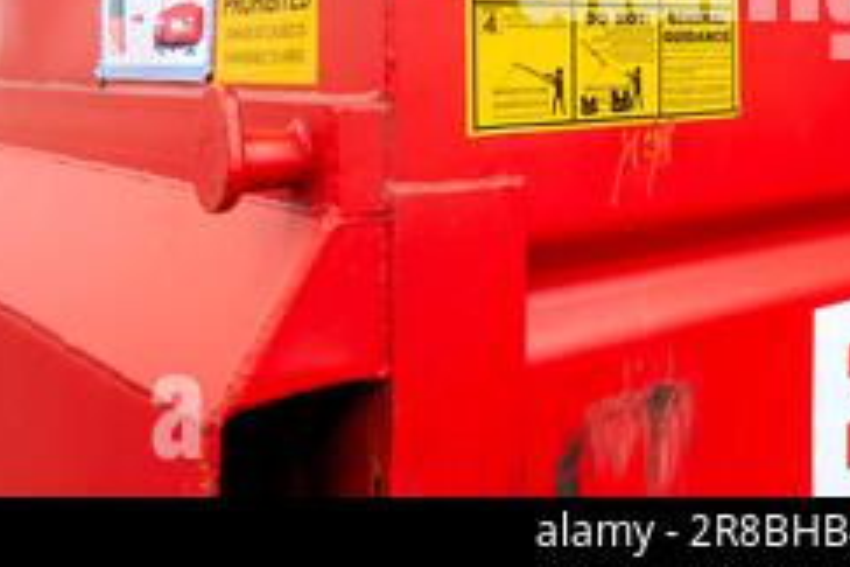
Side to side, the width of the metal lifting lug is about 11 cm.
The camera depth at the metal lifting lug is 205 cm.
The distance of the yellow warning sticker seen at (599, 5) from the metal lifting lug seen at (246, 155) is about 42 cm.
